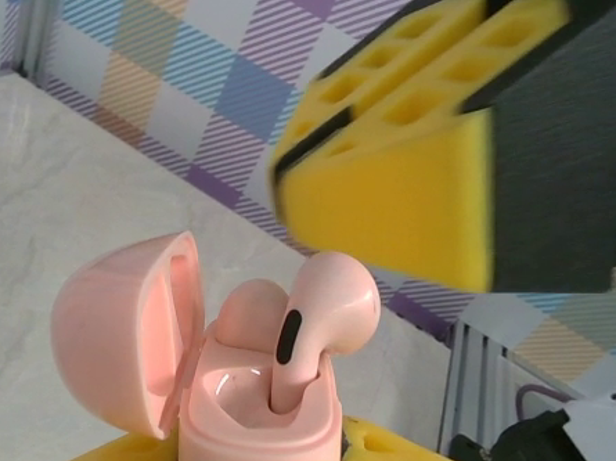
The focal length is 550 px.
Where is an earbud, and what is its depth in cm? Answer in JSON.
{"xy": [334, 310], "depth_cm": 7.5}
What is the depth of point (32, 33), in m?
0.780
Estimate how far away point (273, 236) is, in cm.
79.5
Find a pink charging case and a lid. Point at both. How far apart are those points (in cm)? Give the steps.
Pink charging case: pixel (140, 359), depth ≈ 6.4 cm
Lid: pixel (128, 314), depth ≈ 6.3 cm
Difference in the image plane ≈ 0.5 cm
Depth difference = 6.4 − 6.3 = 0.1 cm
Straight-line distance = √(difference in the image plane² + depth difference²) = √(0.5² + 0.1²) = 0.5 cm
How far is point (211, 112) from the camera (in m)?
0.763
